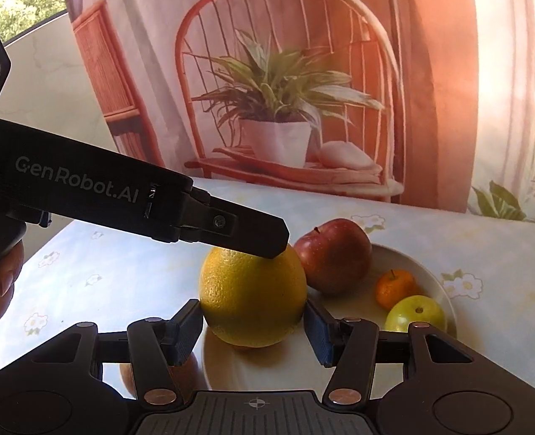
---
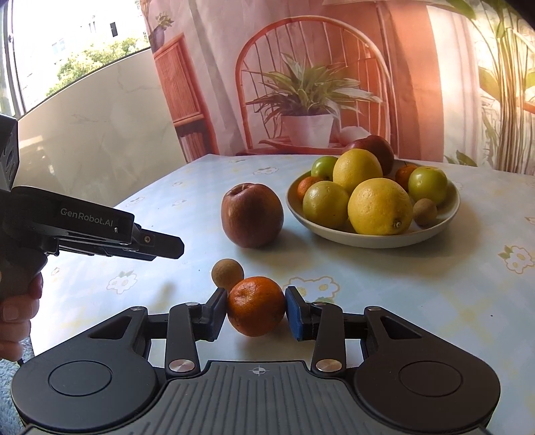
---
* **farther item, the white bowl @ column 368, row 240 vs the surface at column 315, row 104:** The surface at column 315, row 104.
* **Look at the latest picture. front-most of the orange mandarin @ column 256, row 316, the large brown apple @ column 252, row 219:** The orange mandarin.
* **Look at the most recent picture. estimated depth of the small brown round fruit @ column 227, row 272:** 19 cm.
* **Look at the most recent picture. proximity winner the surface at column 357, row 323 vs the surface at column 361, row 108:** The surface at column 357, row 323.
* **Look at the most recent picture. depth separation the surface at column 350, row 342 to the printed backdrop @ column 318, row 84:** 35 cm.
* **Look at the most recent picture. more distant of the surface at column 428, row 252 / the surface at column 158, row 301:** The surface at column 158, row 301.
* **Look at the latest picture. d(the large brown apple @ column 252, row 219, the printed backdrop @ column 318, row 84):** 44 cm.
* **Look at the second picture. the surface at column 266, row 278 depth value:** 13 cm.
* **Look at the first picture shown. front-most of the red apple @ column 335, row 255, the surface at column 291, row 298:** The surface at column 291, row 298.
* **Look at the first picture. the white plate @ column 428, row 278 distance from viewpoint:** 23 cm.
